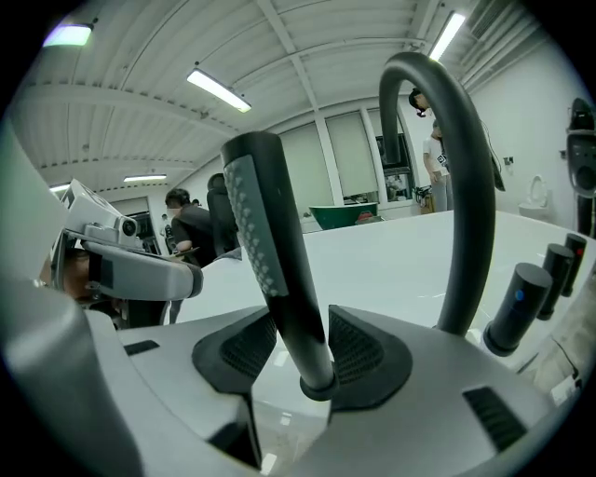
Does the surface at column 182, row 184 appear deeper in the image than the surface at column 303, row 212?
Yes.
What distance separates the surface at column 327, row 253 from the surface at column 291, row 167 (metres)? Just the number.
2.98
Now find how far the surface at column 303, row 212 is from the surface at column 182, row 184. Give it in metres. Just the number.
4.67
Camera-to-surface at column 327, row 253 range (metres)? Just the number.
0.75
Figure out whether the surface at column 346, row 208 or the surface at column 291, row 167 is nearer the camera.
surface at column 346, row 208
